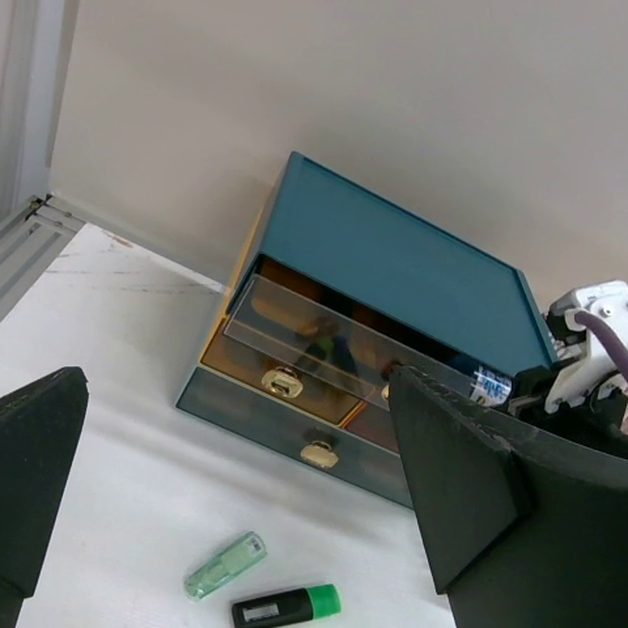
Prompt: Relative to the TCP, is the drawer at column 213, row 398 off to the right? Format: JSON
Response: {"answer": false}

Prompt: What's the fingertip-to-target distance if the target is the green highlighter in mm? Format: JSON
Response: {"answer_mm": 380}

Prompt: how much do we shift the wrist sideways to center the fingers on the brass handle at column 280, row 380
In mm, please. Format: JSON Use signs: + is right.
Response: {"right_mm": 32}

